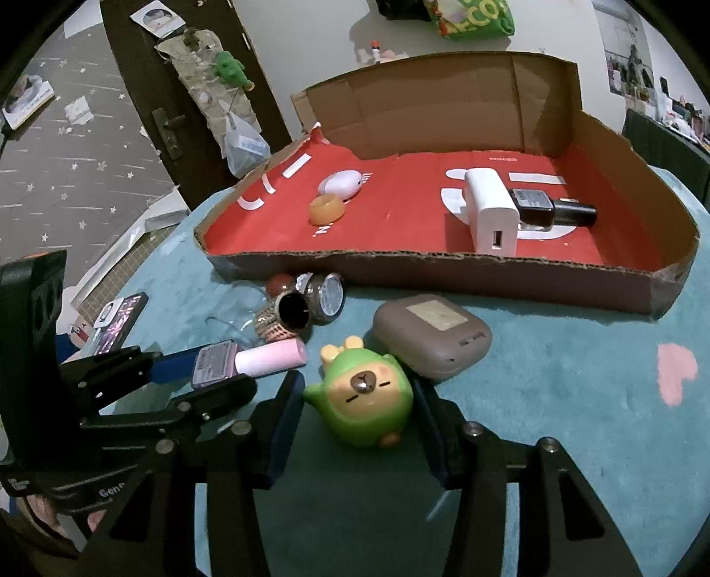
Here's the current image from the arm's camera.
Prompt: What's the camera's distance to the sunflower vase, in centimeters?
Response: I can't answer that: there isn't a sunflower vase in the photo.

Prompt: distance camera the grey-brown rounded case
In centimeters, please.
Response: Somewhere near 10.2 centimeters.

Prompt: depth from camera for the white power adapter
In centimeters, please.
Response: 12.7 centimeters.

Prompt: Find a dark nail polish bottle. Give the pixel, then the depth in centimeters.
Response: x=548, y=211, 15.2 centimeters

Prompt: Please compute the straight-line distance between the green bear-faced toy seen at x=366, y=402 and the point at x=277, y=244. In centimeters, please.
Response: Just about 19.5 centimeters.

